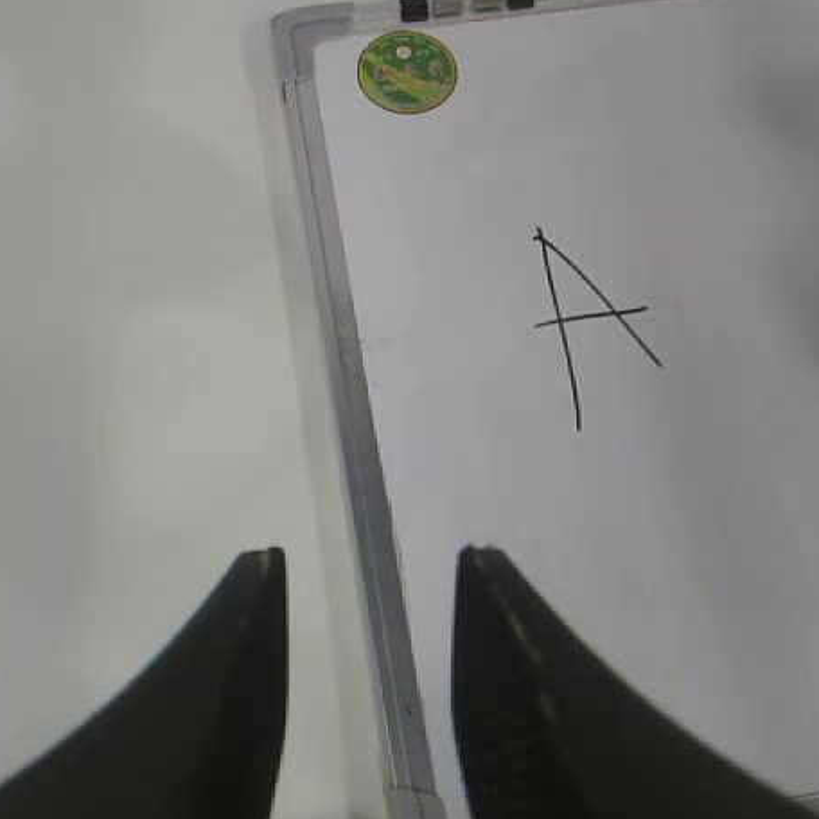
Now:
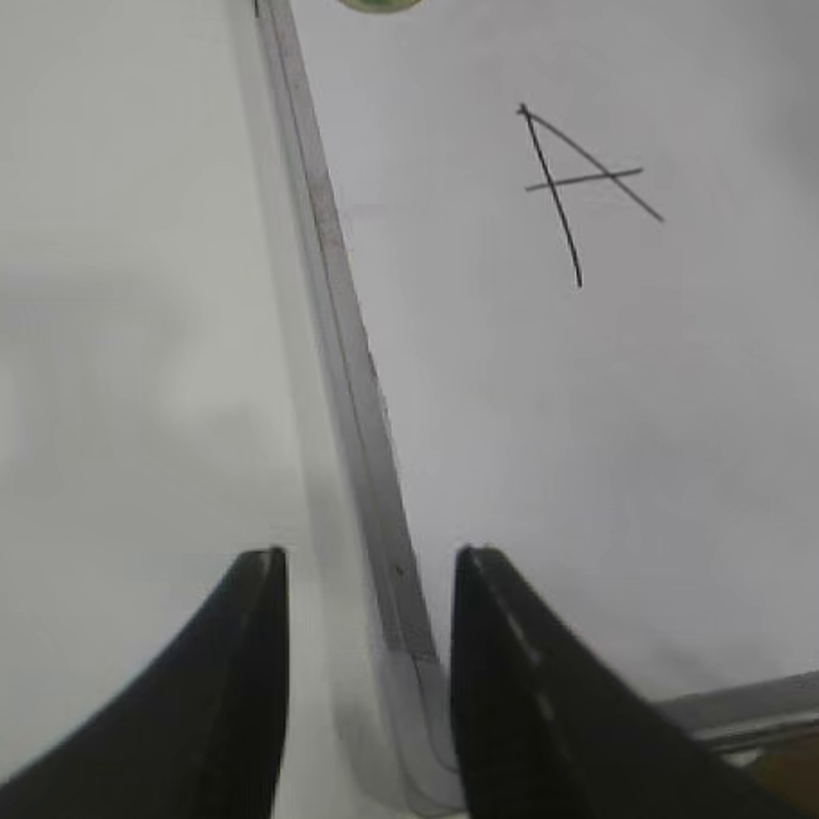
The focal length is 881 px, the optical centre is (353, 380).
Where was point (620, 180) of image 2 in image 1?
[625, 319]
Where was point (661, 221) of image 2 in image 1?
[658, 364]
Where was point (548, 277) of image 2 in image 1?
[551, 422]
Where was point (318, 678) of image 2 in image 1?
[338, 805]
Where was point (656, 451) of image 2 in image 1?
[632, 603]
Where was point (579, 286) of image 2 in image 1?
[577, 430]
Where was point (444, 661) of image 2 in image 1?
[441, 793]
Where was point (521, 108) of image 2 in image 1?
[537, 234]
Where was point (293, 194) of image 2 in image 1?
[320, 324]
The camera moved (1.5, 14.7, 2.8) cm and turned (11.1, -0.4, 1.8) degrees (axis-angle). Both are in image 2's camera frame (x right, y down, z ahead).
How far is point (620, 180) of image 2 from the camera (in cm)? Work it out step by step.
Same point in image 1: (625, 319)
Lens distortion: small
Without the rotation = (625, 319) rotated by (-11.1, 0.4, -1.8) degrees = (634, 482)
Disparity in y = 482 − 180 = 302 px
Pixels from centre = 482 − 380 = 102 px
Depth = (focal length × move down − pixels from centre × move ahead) / disparity = (881 × 14.7 − 102 × 2.8) / 302 = (12950.7 − 285.6) / 302 = 12665.1 / 302 = 41.9 cm
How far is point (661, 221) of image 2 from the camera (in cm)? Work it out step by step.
Same point in image 1: (658, 364)
Lens distortion: small
Without the rotation = (658, 364) rotated by (-11.1, 0.4, -1.8) degrees = (671, 526)
Disparity in y = 526 − 221 = 305 px
Pixels from centre = 526 − 380 = 146 px
Depth = (focal length × move down − pixels from centre × move ahead) / disparity = (881 × 14.7 − 146 × 2.8) / 305 = (12950.7 − 408.8) / 305 = 12541.9 / 305 = 41.1 cm
